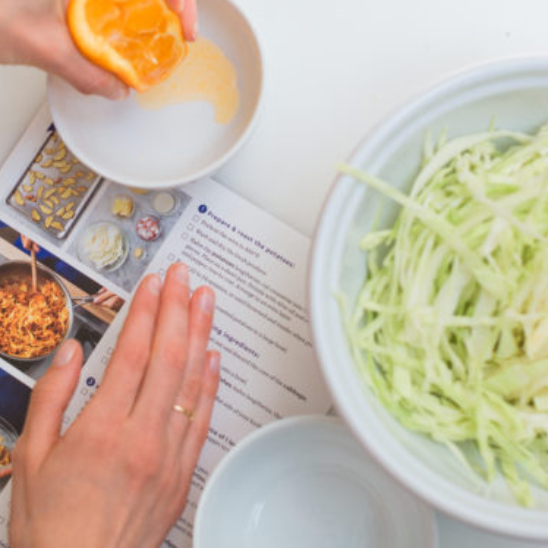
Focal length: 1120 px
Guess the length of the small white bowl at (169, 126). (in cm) Approximately 11.4 centimeters.
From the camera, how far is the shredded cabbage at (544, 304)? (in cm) Its depth is about 50.9 centimeters.
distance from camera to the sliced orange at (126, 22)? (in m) Approximately 0.569 meters.
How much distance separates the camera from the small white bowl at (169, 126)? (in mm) Somewhere near 628 millimeters.
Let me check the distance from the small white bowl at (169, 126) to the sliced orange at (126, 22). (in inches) Estimated: 3.1 inches.
